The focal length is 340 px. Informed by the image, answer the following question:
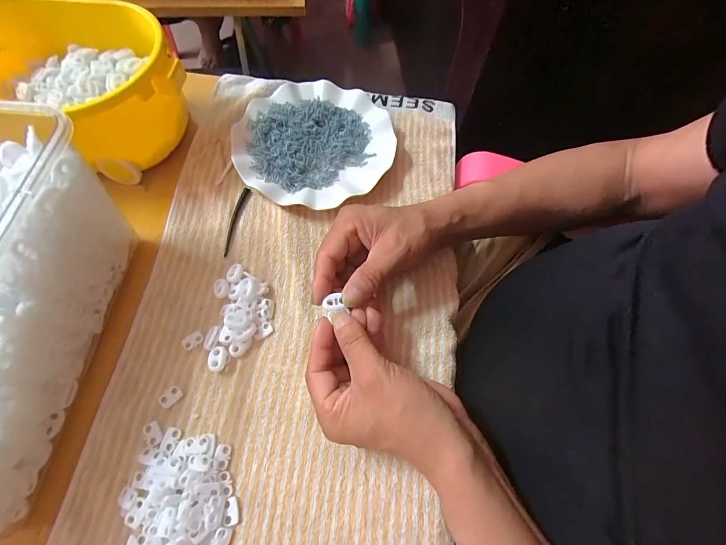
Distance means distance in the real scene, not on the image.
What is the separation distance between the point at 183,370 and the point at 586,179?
425 millimetres

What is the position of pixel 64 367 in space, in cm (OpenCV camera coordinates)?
(-23.6, 7.5, 26.8)

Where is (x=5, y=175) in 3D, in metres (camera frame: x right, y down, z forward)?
(-0.250, -0.068, 0.237)

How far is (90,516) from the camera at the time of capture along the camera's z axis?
260mm

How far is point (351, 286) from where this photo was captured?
27.8 cm

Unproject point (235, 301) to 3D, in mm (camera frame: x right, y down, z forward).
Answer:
(-122, 28, 324)

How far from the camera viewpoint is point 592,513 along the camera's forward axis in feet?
0.785

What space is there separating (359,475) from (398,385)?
0.342 feet

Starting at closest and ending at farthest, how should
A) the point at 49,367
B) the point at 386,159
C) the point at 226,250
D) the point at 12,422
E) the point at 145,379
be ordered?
the point at 12,422 → the point at 49,367 → the point at 145,379 → the point at 226,250 → the point at 386,159

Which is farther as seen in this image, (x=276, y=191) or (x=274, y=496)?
(x=276, y=191)

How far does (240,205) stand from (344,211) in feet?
0.493

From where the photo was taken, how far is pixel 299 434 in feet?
0.931

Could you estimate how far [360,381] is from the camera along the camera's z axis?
0.767 feet

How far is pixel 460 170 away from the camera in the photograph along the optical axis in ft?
1.445

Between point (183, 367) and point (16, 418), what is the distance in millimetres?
106

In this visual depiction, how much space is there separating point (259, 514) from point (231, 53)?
1434mm

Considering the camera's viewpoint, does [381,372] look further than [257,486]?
No

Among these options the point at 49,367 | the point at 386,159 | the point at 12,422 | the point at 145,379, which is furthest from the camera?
the point at 386,159

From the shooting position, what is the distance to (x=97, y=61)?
14.97 inches

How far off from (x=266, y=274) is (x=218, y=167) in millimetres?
155

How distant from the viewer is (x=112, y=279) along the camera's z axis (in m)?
0.316

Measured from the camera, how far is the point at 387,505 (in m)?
0.264
